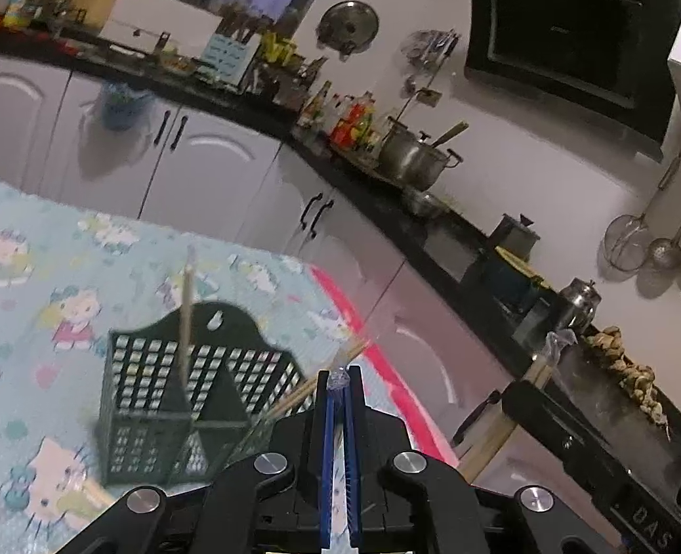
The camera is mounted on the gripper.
1. Give the depth of the spot at (460, 317) relative to the camera.
[A] 48.9 cm
[B] 103.2 cm
[C] 71.1 cm
[D] 33.7 cm
[C]
2. Figure out whether the spot at (400, 445) or the spot at (205, 28) is nearer the camera.
[A] the spot at (400, 445)
[B] the spot at (205, 28)
[A]
3. Is the spot at (441, 348) nearer to the point the photo was taken from than the spot at (420, 154)?
[A] Yes
[B] No
[A]
4. If I'm looking through this camera, how far away is the spot at (460, 230)?
[A] 91.0 cm
[B] 132.3 cm
[C] 192.5 cm
[B]
5. Distance from the spot at (453, 429) to the spot at (205, 28)?
[A] 180.7 cm
[B] 363.2 cm
[C] 730.2 cm
[D] 1467.9 cm
[A]
6. Report the depth value at the spot at (453, 429).
[A] 139.2 cm
[B] 67.0 cm
[B]
